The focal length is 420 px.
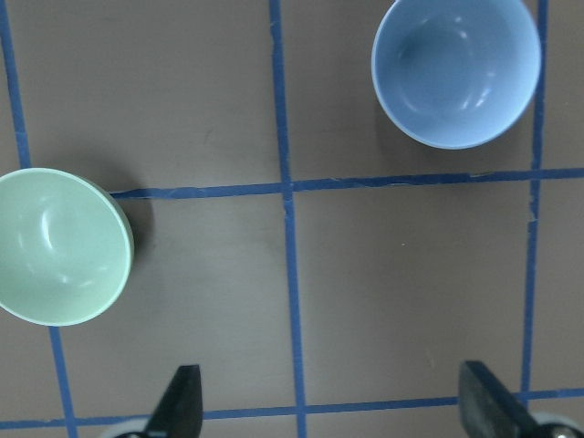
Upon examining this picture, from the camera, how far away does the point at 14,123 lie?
1.257 feet

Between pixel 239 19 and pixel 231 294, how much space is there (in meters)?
0.255

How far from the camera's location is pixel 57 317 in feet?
1.212

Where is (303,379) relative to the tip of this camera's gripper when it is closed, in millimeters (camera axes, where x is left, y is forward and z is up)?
(3, 281, -108)

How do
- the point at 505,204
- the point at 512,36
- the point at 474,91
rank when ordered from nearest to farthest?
1. the point at 512,36
2. the point at 474,91
3. the point at 505,204

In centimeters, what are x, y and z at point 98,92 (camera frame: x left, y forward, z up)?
(17.7, 38.1, 11.5)

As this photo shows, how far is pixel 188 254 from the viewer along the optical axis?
1.349 ft

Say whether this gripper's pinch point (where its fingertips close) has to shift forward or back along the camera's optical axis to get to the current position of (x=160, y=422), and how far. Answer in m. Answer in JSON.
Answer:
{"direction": "back", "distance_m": 0.049}

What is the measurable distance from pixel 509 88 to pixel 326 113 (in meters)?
0.156

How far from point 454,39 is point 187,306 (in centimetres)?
35.0

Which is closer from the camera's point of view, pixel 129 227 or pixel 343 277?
pixel 129 227

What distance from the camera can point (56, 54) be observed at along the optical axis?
0.373m

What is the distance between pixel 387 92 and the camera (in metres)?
0.360

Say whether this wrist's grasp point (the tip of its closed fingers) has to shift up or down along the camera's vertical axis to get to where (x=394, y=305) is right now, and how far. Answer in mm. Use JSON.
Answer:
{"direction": "down", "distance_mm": 28}

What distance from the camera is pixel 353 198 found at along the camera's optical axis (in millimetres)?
406

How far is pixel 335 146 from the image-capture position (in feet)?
1.300

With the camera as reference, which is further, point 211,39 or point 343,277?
point 343,277

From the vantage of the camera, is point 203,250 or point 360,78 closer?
point 360,78

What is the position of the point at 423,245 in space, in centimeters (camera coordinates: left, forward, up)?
(-12.8, 41.7, -2.5)

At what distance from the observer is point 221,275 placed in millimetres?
416

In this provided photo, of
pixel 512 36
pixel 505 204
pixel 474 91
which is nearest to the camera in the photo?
pixel 512 36

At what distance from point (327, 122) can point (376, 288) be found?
0.559 ft

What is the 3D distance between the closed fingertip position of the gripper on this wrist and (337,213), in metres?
0.258

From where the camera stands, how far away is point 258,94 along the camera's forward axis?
38.5cm

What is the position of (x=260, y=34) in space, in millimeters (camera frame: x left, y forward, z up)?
(30, 375, 166)

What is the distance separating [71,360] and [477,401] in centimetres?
42.0

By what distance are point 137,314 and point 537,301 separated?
40.6 cm
